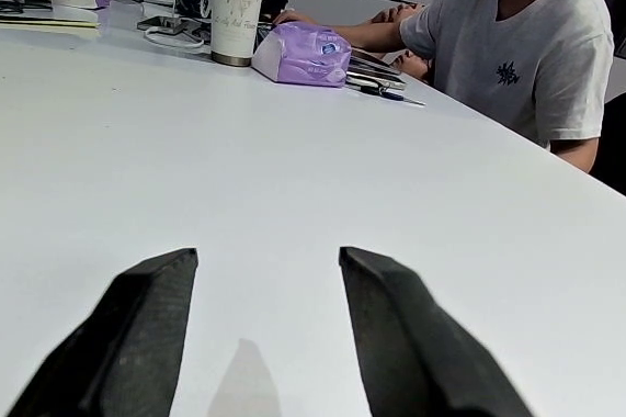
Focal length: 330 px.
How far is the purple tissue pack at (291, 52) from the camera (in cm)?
47.2
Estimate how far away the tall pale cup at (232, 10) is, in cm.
46.1
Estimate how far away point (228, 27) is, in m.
0.47
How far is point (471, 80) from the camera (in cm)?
75.3
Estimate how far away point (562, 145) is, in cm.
64.7
